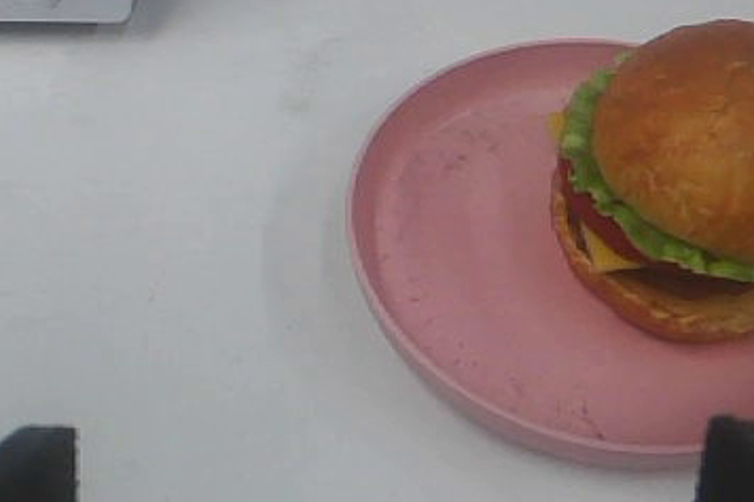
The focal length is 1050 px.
1. If the burger at 721,153 were moved to the opposite side of the gripper, would it then be to the right of the gripper from the camera's view?
no
2. Suppose a half-photo thumbnail must exclude the burger at 721,153. Which half, right or left, should it show?
left
